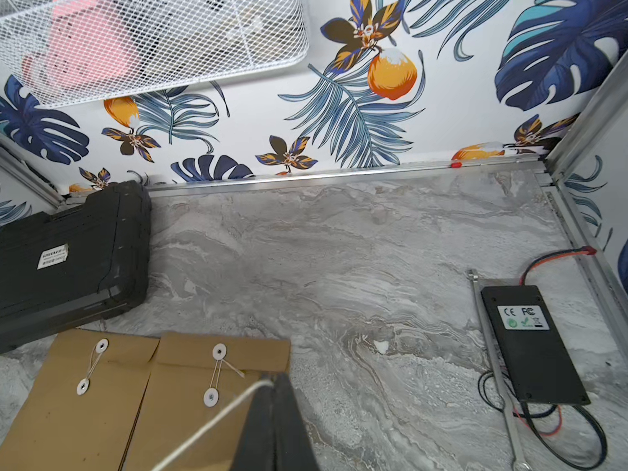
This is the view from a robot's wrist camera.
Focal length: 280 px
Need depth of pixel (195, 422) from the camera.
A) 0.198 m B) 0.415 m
B) 0.415 m
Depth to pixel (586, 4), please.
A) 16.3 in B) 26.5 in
A) 16.3 in
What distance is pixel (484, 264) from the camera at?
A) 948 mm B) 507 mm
B) 507 mm
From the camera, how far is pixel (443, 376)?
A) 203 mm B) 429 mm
B) 429 mm
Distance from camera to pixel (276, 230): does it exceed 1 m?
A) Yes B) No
B) No
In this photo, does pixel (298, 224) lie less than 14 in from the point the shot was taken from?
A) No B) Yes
A) No
